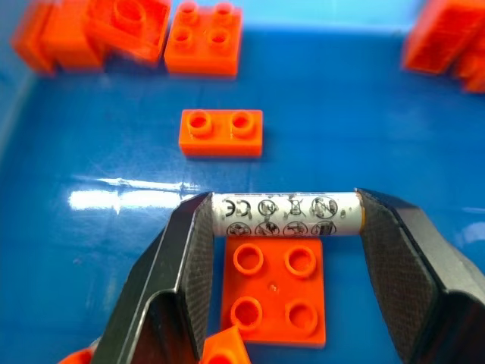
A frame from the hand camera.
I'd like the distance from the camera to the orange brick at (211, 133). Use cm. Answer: approximately 12.4 cm
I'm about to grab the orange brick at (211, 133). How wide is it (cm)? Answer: approximately 2.0 cm
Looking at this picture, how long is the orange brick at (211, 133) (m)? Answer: approximately 0.034 m
